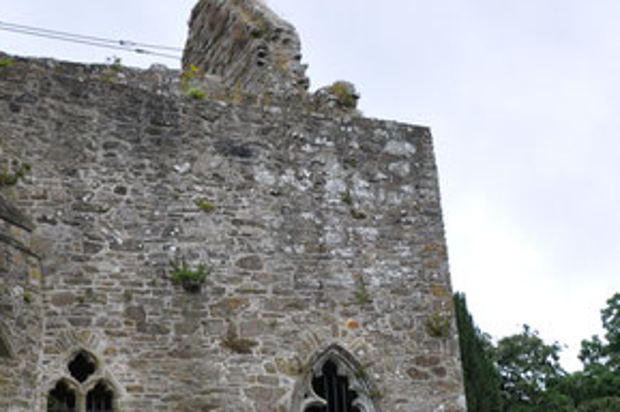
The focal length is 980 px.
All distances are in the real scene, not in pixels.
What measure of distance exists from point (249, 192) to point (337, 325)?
1954mm

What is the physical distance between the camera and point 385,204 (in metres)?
12.8

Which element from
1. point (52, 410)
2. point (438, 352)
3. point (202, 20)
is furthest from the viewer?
point (202, 20)

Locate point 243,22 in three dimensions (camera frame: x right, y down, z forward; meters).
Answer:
(-0.97, -2.64, 14.38)

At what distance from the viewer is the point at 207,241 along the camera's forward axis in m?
11.6

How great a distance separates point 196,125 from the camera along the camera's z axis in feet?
39.6

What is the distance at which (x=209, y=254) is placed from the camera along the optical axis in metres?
11.5

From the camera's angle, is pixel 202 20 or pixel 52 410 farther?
pixel 202 20

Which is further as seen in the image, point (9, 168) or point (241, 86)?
point (241, 86)

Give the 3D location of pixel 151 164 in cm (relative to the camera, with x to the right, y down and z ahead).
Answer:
(-190, -50, 1165)

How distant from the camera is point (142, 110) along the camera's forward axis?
11827mm

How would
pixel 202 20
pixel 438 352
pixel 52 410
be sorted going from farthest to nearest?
1. pixel 202 20
2. pixel 438 352
3. pixel 52 410

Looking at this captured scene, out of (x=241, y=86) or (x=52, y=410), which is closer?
(x=52, y=410)

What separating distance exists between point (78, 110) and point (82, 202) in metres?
1.14

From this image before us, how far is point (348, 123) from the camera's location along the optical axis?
13.0 meters

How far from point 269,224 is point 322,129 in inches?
62.8

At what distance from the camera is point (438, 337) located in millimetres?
12367

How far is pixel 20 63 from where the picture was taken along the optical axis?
11243mm

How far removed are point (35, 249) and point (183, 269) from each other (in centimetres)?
173

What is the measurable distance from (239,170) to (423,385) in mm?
3495

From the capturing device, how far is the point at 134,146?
11613mm

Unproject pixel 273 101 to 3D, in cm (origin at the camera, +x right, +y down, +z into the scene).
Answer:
(-47, -132, 1267)

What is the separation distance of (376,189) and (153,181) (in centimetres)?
299
